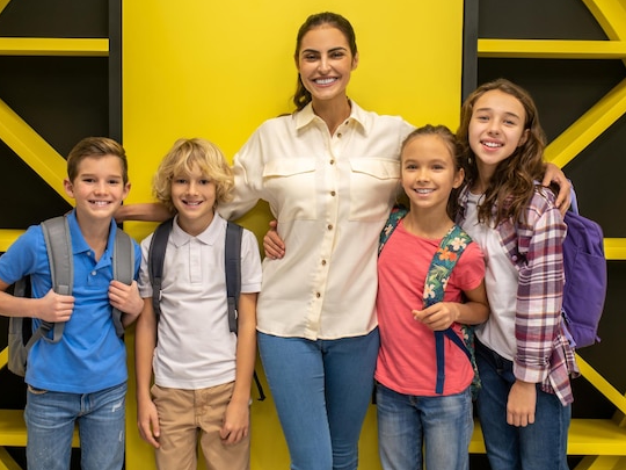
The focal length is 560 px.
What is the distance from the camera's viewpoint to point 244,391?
2119 millimetres

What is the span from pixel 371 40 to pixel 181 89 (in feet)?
2.63

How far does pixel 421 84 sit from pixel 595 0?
3.02ft

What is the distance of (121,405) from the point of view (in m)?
2.11

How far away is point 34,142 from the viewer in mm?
2433

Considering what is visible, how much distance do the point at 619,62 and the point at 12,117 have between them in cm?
278

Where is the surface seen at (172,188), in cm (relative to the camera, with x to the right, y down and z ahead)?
(-52, -17, 207)

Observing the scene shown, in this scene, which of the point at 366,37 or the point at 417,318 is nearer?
the point at 417,318

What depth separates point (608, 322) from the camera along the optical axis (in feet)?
9.16

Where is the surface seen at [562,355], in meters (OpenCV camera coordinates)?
(0.84, 0.40, 1.92)

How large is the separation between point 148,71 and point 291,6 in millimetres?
637

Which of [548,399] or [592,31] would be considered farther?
[592,31]

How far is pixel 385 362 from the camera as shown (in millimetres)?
2024

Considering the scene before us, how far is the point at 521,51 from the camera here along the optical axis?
2.34m

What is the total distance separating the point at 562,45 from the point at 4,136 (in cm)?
235

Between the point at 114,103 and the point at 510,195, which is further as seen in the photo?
the point at 114,103

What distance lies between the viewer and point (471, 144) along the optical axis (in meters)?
1.98

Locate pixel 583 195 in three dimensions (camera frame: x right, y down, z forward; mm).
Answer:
(1293, -188, 2739)

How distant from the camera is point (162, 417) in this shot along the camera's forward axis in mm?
2153

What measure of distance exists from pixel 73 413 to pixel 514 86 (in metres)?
1.95

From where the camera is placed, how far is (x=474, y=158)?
209 centimetres
